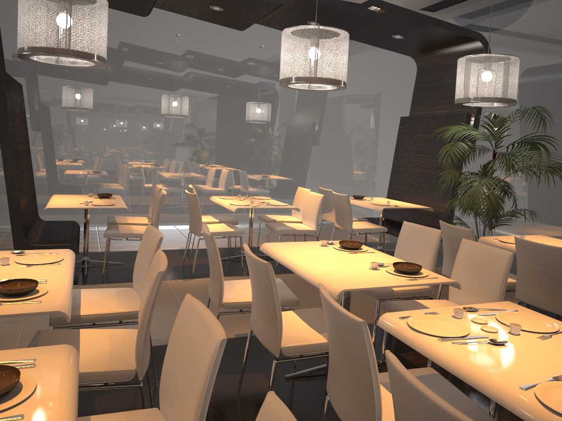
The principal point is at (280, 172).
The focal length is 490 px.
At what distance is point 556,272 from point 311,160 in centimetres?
581

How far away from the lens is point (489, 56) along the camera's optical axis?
16.4 feet

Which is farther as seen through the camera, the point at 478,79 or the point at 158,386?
the point at 478,79

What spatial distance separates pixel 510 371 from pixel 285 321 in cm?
131

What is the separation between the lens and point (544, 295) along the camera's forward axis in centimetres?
326

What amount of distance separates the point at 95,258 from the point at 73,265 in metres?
3.15

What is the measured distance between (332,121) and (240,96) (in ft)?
5.91

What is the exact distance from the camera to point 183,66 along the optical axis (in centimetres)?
780

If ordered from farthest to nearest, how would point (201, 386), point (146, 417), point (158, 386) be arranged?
1. point (158, 386)
2. point (146, 417)
3. point (201, 386)

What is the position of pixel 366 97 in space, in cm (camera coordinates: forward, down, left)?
(911, -140, -160)

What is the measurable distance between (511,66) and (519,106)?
240 cm

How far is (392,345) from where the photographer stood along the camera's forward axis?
140 inches

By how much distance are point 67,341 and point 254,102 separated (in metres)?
6.38

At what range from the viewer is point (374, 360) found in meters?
1.59

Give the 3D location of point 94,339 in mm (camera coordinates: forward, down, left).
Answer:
(2292, 791, 883)

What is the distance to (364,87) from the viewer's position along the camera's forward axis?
9075 mm

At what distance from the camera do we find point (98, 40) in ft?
11.9

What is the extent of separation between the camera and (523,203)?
7.02 m

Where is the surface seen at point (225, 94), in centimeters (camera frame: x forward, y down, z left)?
(809, -130, 93)

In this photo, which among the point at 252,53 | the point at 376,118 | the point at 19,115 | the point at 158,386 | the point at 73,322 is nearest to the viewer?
the point at 73,322

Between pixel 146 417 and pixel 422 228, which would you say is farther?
pixel 422 228

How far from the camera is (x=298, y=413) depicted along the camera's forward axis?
102 inches
